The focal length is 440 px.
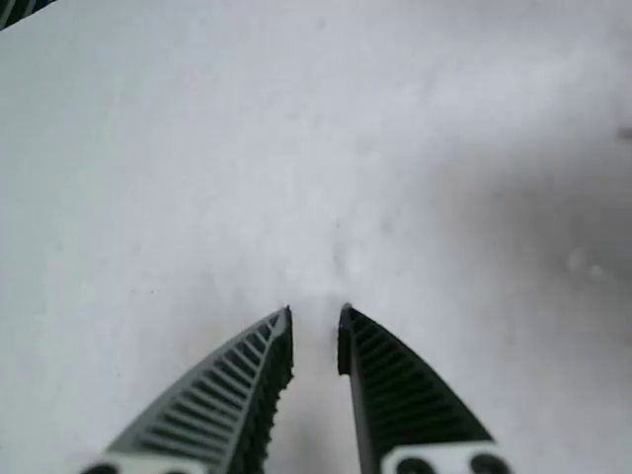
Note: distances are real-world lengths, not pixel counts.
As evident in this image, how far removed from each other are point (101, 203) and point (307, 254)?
0.143m

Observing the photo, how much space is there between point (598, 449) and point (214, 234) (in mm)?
164

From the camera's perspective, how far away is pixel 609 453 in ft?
0.389

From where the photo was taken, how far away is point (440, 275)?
0.512ft

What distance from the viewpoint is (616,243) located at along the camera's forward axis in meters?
0.136

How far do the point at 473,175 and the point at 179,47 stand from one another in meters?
0.213

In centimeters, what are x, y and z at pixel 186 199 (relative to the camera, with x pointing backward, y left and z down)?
(-22.7, 6.6, -1.9)

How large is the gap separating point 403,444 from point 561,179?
11.3 centimetres

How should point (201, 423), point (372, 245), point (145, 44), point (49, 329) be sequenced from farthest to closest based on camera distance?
1. point (145, 44)
2. point (49, 329)
3. point (372, 245)
4. point (201, 423)

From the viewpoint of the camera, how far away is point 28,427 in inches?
8.50

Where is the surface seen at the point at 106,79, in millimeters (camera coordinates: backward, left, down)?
(-312, 146, -110)

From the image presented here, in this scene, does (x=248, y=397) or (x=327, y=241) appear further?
(x=327, y=241)

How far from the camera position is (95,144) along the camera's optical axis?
11.19 inches

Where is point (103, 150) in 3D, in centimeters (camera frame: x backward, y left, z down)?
(-27.8, 13.2, -5.4)

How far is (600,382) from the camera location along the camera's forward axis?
12.5 centimetres

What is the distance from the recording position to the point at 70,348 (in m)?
0.224

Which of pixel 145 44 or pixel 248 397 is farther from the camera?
pixel 145 44

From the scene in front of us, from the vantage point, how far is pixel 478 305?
0.147 m

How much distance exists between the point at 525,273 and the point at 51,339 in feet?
0.743

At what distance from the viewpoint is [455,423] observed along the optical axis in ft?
0.276

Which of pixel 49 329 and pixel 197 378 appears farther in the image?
pixel 49 329

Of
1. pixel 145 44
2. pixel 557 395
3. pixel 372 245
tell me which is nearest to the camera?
pixel 557 395

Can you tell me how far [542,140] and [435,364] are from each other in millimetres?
87
